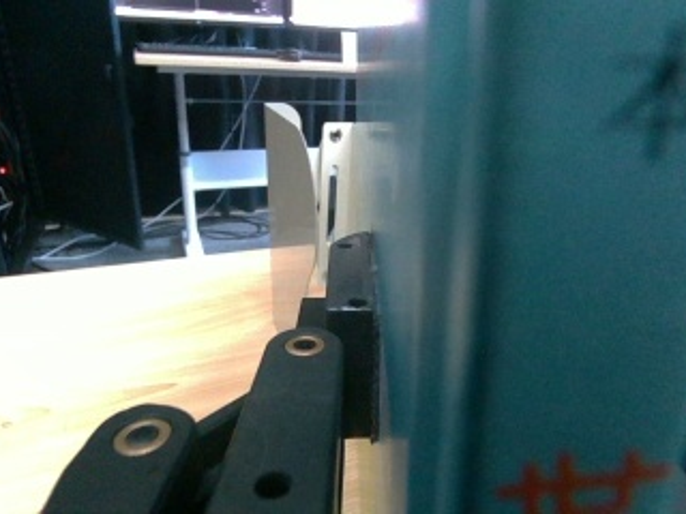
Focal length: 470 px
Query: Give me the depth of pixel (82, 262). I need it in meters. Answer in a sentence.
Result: As far as I can tell, pixel (82, 262) is 1.75 m from the camera.
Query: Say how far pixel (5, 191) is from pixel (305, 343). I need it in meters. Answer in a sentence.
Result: As the crow flies, pixel (5, 191) to pixel (305, 343) is 1.83 m.
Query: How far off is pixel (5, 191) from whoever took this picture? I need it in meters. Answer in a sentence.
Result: The depth at pixel (5, 191) is 1.53 m.
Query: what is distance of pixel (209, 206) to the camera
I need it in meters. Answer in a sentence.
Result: Measured from the camera, pixel (209, 206) is 2.12 m away.
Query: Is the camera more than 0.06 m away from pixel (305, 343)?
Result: yes
